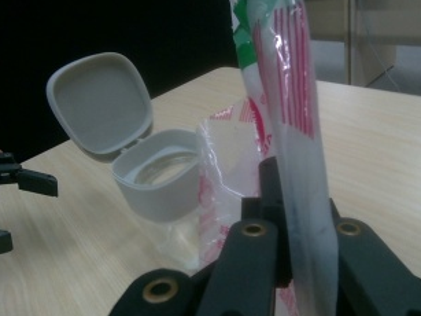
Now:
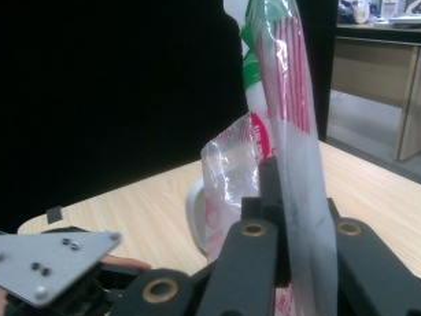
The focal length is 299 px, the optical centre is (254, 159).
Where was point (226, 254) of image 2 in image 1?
on the gripper
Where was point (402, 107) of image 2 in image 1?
[344, 41]
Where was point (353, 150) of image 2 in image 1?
hidden
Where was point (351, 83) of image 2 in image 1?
hidden
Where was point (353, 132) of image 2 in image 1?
hidden
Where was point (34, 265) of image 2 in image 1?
out of view
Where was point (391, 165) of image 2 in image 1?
hidden
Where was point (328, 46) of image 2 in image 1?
out of view
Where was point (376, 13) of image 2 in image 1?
out of view
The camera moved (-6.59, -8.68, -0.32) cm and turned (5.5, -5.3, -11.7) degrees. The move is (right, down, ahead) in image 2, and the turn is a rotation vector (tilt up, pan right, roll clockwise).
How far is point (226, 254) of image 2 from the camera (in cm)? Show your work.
In image 1: it moves with the camera, so can't triangulate
Estimated depth ~ 6.4 cm
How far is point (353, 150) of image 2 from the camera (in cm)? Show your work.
In image 1: hidden, so can't triangulate
Estimated depth ~ 207.7 cm
